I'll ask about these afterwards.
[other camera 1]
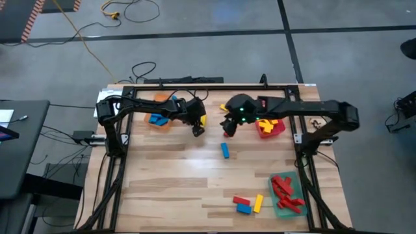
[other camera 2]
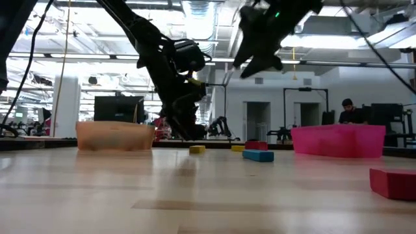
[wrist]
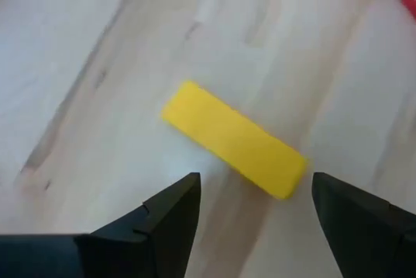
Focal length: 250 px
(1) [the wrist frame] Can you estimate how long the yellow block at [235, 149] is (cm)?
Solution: 7.7
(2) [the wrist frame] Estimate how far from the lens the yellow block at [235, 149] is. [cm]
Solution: 12.3
